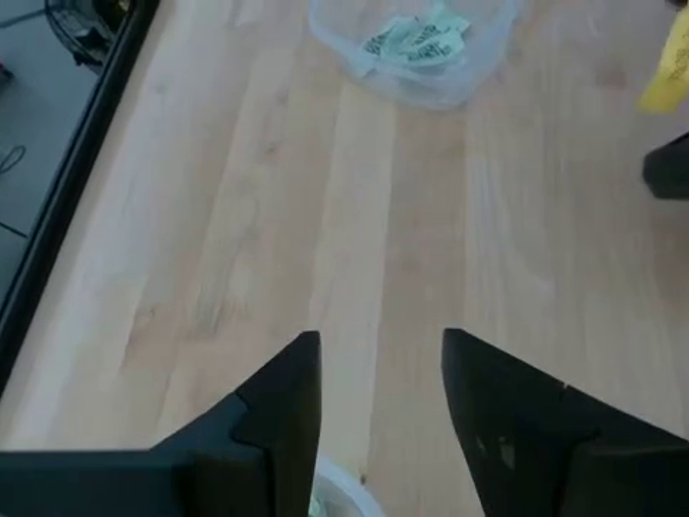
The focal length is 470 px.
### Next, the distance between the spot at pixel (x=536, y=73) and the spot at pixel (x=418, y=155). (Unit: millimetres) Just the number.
92

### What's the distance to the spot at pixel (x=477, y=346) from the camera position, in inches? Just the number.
4

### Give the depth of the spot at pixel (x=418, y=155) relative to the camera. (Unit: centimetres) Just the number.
31

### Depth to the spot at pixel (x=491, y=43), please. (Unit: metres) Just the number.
0.31

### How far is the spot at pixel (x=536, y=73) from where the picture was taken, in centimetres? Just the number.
30

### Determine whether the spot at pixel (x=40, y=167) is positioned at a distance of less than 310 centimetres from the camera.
Yes

